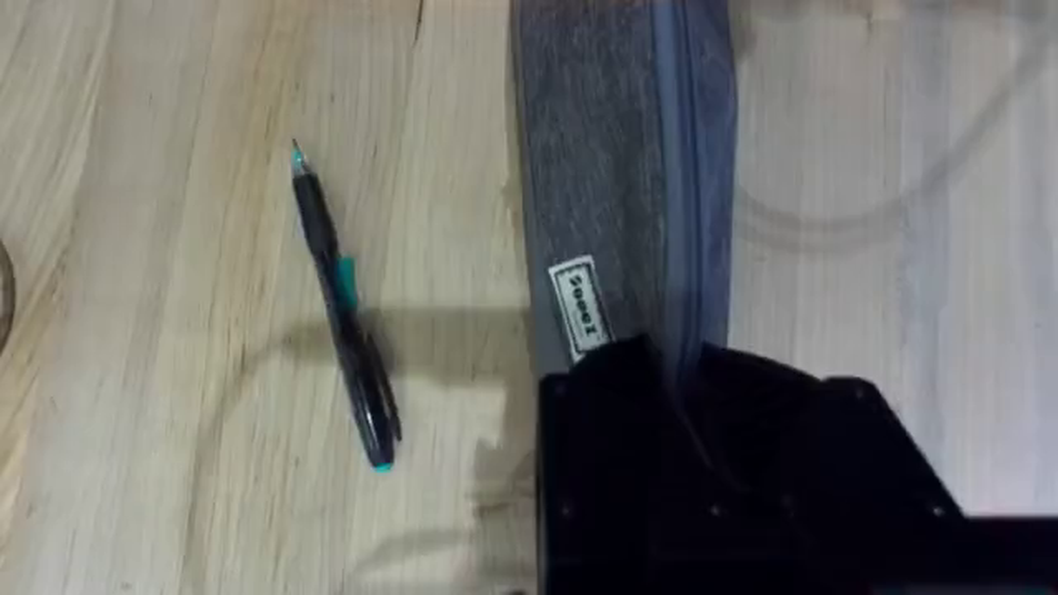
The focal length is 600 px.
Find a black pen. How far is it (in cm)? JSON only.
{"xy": [344, 309], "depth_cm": 25.5}
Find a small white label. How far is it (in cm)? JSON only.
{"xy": [579, 309], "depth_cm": 20.0}
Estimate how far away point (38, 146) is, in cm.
26.6
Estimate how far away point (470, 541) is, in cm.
25.1
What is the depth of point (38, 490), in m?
0.25
